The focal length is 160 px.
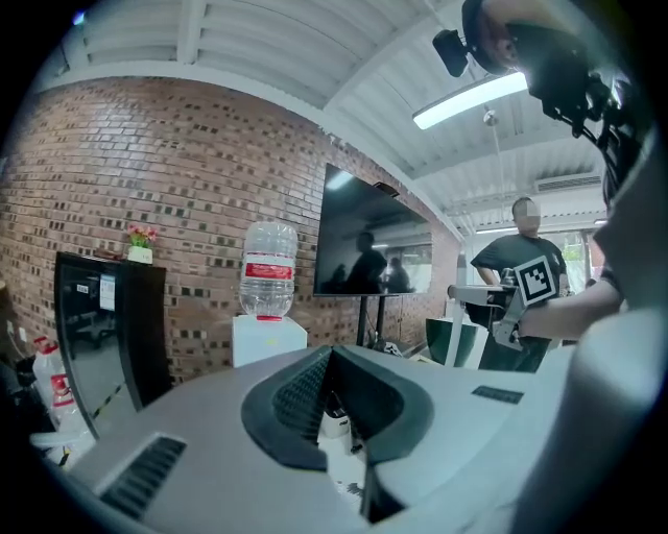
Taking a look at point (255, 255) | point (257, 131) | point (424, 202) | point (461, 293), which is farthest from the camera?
point (424, 202)

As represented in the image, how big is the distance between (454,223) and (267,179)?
497.1cm

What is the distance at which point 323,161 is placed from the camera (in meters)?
1.26

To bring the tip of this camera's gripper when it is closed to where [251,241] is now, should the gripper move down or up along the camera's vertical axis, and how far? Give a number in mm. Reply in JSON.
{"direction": "up", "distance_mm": 158}

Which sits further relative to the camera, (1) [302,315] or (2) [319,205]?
(2) [319,205]

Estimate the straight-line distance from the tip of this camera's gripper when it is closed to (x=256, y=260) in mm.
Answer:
614

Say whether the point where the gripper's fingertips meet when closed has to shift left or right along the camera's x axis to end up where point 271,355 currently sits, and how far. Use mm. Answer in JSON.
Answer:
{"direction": "left", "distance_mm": 265}

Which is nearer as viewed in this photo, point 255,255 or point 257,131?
point 255,255

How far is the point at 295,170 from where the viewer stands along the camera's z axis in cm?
110.5

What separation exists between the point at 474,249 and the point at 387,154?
4.27 meters

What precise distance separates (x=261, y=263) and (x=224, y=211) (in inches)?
20.76

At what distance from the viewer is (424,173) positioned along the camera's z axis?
88.33 inches

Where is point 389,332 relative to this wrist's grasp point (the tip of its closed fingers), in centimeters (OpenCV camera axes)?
(66.7, 77.3, 167.9)

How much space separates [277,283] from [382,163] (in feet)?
6.65

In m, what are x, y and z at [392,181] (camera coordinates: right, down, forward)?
(0.803, -1.150, 1.956)

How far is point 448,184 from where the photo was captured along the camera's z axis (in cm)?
254.5

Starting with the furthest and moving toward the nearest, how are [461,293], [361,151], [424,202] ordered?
[424,202] → [361,151] → [461,293]

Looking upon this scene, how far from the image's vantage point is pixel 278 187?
3.362 ft

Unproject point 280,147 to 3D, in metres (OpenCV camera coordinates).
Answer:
(-0.423, -0.916, 1.022)

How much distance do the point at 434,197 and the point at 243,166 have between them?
12.345ft

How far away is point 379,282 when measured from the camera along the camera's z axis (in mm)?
1004

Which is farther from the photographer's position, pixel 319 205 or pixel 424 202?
pixel 424 202

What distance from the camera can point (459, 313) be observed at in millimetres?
252

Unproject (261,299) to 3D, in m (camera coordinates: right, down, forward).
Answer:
(-0.310, 0.148, 0.623)

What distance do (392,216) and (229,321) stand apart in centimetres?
132.3

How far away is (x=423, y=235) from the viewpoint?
1.41m

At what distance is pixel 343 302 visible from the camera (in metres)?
1.35
